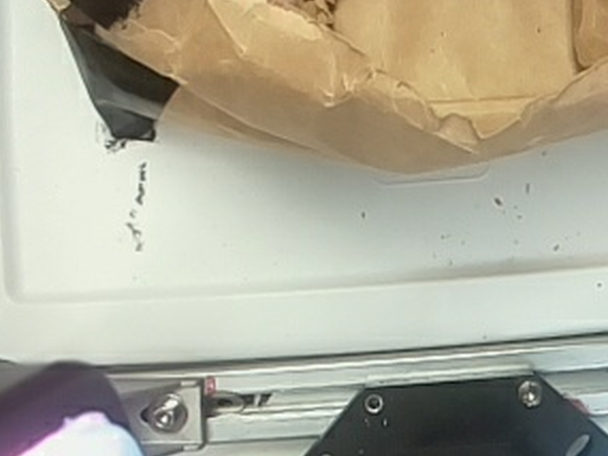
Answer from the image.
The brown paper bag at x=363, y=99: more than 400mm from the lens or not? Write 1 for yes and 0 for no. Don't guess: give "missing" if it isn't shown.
0
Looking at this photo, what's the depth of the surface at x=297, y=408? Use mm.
296
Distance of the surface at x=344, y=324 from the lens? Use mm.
289
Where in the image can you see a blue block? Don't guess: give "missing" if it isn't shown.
missing
